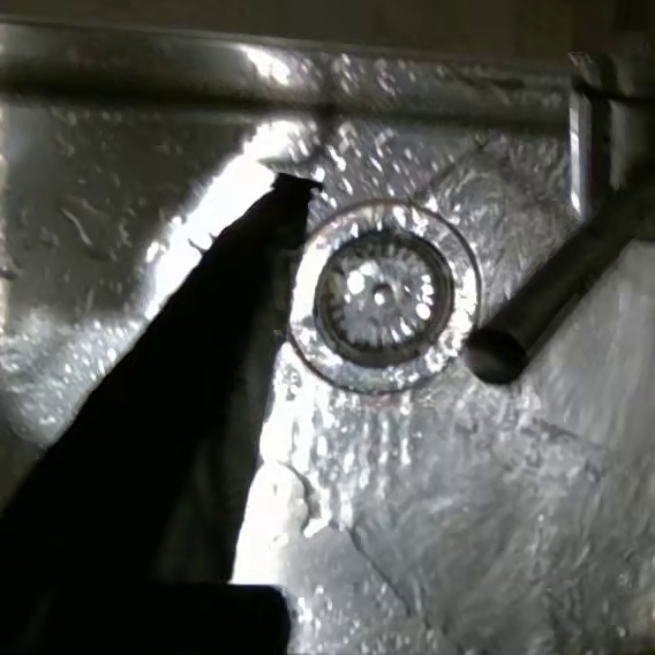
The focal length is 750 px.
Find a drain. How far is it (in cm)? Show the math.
Position in the image: (385, 275)
Endpoints: (366, 391), (404, 204)
Size in the image = sqrt((404 - 366)**2 + (391 - 204)**2) = 191 px
Physical size ~ 11.4 cm
Depth = focal length * physical size / size in the image = 750 * 11.4 / 191 = 44.8 cm
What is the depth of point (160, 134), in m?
0.381
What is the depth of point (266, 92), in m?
0.384
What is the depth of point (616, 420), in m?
0.500
